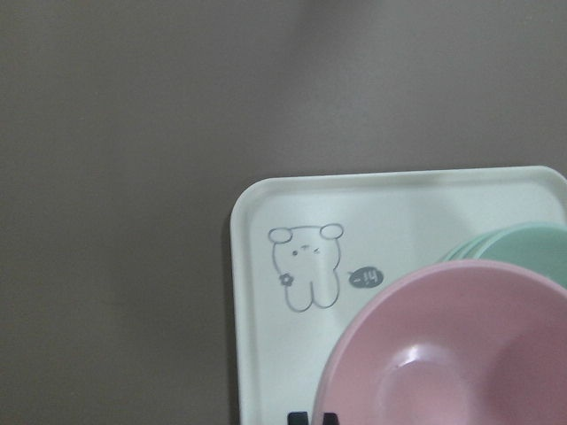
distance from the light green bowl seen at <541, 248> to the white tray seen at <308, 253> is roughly 165 millimeters
